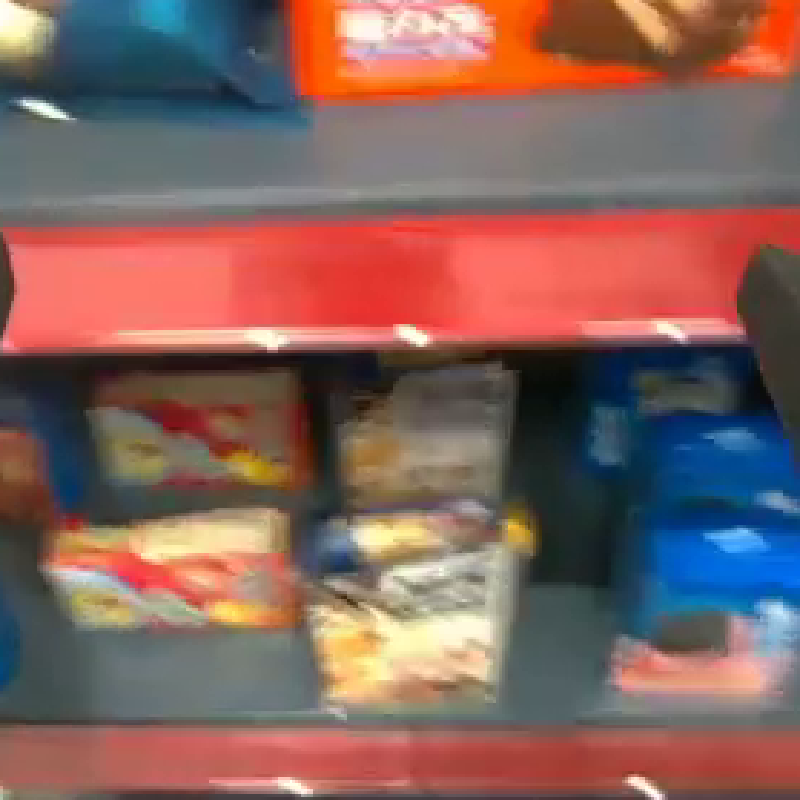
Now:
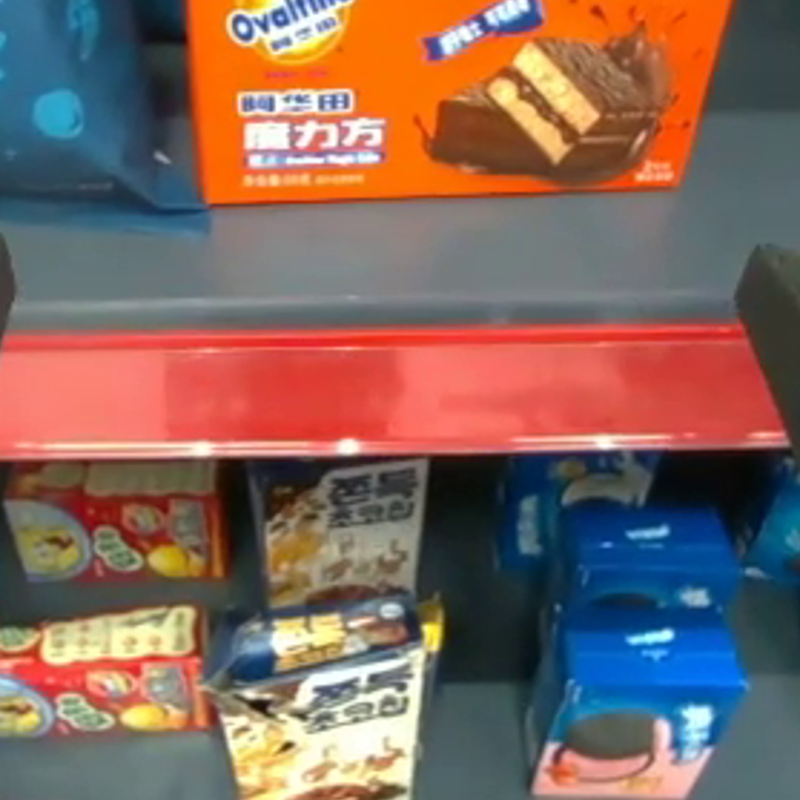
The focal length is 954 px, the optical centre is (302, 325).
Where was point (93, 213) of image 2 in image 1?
[190, 109]
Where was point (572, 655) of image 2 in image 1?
[654, 552]
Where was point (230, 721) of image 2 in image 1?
[316, 611]
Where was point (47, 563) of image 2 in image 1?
[134, 467]
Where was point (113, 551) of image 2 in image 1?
[196, 455]
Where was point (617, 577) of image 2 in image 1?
[698, 482]
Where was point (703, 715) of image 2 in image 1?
[783, 614]
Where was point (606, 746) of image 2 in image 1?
[682, 643]
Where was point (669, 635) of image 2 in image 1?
[750, 534]
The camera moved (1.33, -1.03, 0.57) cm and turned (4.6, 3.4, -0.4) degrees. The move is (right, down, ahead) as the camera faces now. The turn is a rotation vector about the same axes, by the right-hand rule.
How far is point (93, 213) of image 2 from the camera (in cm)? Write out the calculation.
In image 1: (190, 109)
Lens distortion: small
Corrected for the turn = (190, 109) rotated by (-4.6, -3.4, 0.4) degrees = (135, 186)
Parallax in x = 135 - 93 = 42 px
Pixels from centre = 135 - 302 = -167 px
Depth = (focal length * move right - pixels from centre * move ahead) / parallax = (954 * 1.33 - (-167) * 0.57) / 42 = (1268.82 - (-95.19)) / 42 = 1364.01 / 42 = 32.5 cm
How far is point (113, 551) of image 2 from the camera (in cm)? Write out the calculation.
In image 1: (196, 455)
Lens distortion: small
Corrected for the turn = (196, 455) rotated by (-4.6, -3.4, 0.4) degrees = (135, 535)
Parallax in x = 135 - 113 = 22 px
Pixels from centre = 135 - 302 = -167 px
Depth = (focal length * move right - pixels from centre * move ahead) / parallax = (954 * 1.33 - (-167) * 0.57) / 22 = (1268.82 - (-95.19)) / 22 = 1364.01 / 22 = 62.0 cm
